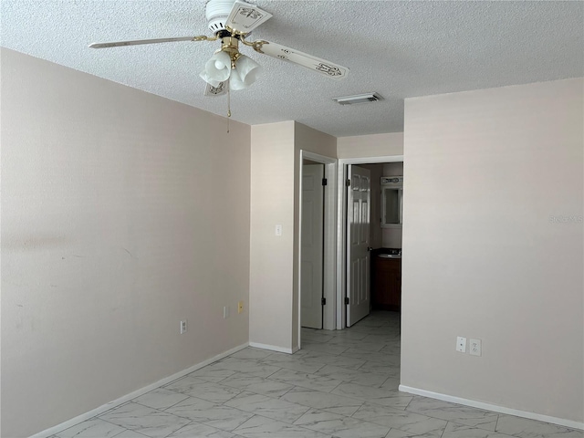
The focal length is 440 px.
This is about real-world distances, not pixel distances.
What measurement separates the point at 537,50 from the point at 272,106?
2.07 m

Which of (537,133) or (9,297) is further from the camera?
(537,133)

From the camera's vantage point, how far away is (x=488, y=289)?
3227mm

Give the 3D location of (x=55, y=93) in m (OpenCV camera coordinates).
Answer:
(-1.51, -0.80, 2.80)

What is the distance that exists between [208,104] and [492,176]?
93.7 inches

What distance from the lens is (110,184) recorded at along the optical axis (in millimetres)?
3166

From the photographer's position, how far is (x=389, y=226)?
680cm

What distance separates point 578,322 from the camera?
2.95m

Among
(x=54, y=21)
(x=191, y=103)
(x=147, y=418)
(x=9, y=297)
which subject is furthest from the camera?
(x=191, y=103)

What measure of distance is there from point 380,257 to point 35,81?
476 cm

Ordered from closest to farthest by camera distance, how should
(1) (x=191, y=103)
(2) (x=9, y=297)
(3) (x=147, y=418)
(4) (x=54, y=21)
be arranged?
(4) (x=54, y=21) < (2) (x=9, y=297) < (3) (x=147, y=418) < (1) (x=191, y=103)

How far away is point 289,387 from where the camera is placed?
3617mm

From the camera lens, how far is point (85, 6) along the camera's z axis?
6.55 feet

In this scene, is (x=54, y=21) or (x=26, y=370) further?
(x=26, y=370)

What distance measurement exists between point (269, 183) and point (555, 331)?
2835mm

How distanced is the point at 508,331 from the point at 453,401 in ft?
2.26

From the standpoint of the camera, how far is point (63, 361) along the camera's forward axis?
2.85 meters

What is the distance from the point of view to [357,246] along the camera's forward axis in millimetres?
5664

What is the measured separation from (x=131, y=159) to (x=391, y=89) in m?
2.03

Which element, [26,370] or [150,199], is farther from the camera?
[150,199]

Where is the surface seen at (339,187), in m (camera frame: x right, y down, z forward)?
(0.58, -0.38, 5.33)

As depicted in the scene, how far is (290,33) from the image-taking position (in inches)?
90.0

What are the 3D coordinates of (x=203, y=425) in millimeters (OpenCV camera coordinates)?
(-596, 1385, 2941)
